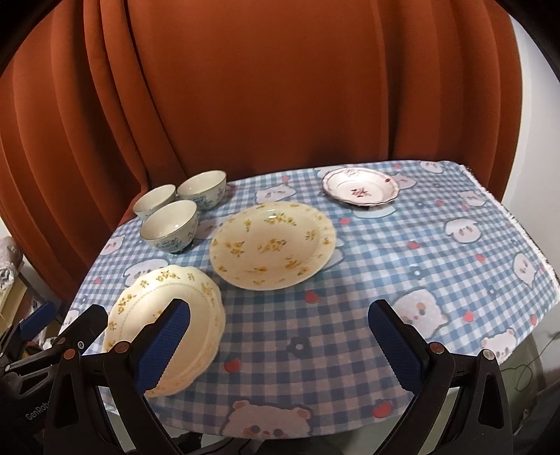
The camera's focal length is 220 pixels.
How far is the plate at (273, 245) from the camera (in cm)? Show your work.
Actual span ≈ 20.2 cm
Edges: (210, 253), (335, 239)
Span in pixels = √((335 − 210)² + (253 − 239)²) = 126 px
Distance from the camera = focal length × actual span ÷ span in pixels = 220 × 20.2 ÷ 126 = 35.3 cm
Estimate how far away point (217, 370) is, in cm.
22.7
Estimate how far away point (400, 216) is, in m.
0.395
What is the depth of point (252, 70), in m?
0.397
